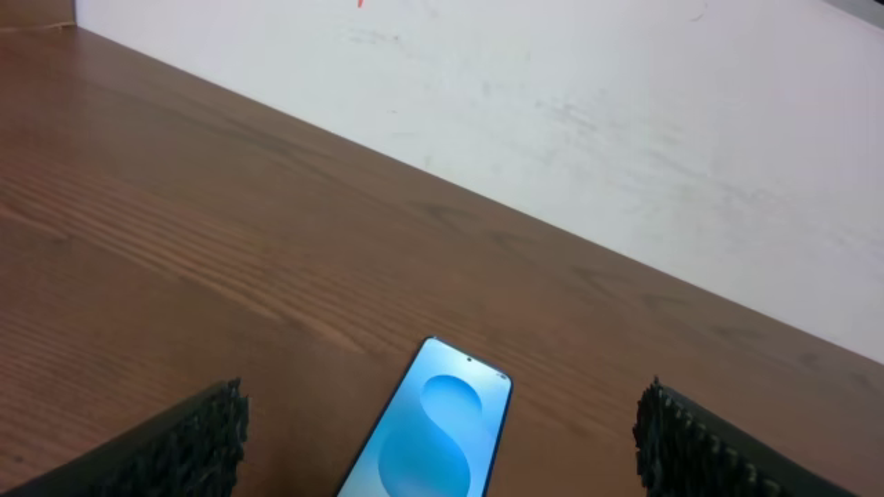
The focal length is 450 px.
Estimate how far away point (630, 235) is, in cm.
62.3
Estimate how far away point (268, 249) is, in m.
0.366
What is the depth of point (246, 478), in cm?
22.2
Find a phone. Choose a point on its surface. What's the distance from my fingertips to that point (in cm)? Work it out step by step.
Where the fingertips would meet: pixel (440, 408), depth ≈ 9.5 cm
Phone: pixel (424, 457), depth ≈ 26.1 cm
Ahead = object depth − fingertip depth = 26.1 − 9.5 = 16.6 cm
Right of the fingertips ≈ -1.1 cm
Down from the fingertips ≈ 8.8 cm
Distance = √(ahead² + right² + down²) = √(16.6² + (-1.1)² + 8.8²) = 18.8 cm
